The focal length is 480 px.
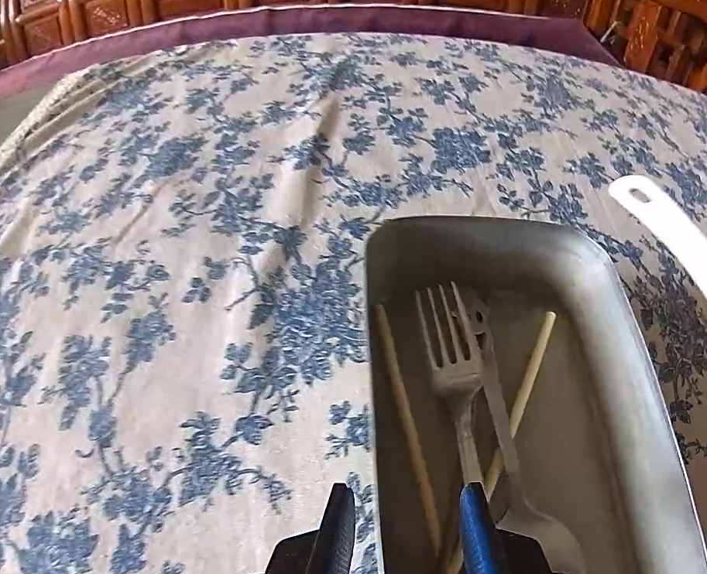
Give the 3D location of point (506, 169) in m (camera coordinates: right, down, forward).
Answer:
(0.115, -0.095, 0.350)

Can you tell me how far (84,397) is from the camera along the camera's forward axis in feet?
0.737

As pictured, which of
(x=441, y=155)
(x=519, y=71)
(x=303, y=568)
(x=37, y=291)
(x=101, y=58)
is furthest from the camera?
(x=101, y=58)

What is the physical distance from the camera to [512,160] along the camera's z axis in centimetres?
35.9

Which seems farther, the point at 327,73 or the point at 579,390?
the point at 327,73

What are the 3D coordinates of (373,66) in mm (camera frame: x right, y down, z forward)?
(15, -240, 475)

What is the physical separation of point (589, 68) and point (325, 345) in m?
0.542

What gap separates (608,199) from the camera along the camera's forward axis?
0.336 m

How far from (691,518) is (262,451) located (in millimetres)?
186

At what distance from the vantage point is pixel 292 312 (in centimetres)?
25.8

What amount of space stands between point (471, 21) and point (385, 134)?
2.536 ft

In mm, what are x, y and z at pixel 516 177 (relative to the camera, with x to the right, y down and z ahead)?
(121, -87, 344)

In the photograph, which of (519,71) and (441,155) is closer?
(441,155)

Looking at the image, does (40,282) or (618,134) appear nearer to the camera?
(40,282)

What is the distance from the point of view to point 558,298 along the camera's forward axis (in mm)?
252

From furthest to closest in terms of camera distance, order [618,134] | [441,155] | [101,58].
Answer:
[101,58], [618,134], [441,155]

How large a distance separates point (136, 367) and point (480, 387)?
0.180 metres

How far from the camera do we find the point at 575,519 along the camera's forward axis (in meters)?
0.179

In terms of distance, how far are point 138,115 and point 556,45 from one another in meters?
0.865

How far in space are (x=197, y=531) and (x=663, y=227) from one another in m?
0.214

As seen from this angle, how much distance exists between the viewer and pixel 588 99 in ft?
1.509

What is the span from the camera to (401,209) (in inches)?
12.30

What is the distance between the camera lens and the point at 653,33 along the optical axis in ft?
2.476
